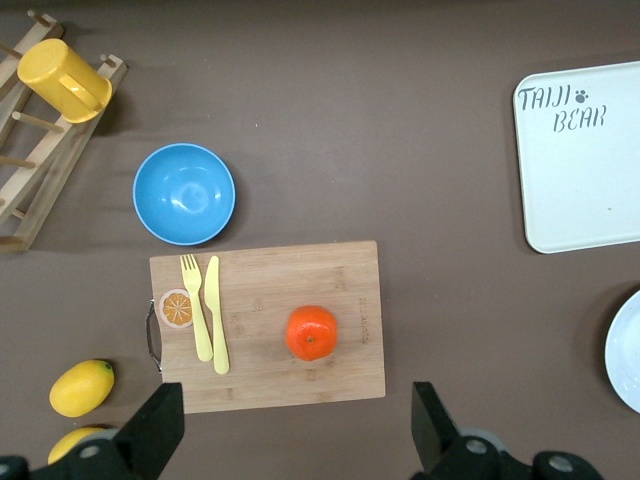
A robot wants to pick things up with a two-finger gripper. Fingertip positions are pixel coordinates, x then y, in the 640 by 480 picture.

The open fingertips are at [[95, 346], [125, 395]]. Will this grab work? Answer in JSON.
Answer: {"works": false, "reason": "slips"}

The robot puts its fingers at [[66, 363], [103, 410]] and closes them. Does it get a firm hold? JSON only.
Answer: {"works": true}

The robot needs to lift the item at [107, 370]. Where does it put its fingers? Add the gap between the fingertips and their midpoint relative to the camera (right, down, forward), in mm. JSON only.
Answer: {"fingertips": [[68, 361], [106, 408]], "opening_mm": 85, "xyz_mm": [-336, 200, 546]}

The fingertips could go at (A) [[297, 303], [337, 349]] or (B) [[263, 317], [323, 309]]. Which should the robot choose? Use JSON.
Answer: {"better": "A", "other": "slips"}

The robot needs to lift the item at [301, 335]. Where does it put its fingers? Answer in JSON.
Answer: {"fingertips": [[279, 333], [343, 331]]}

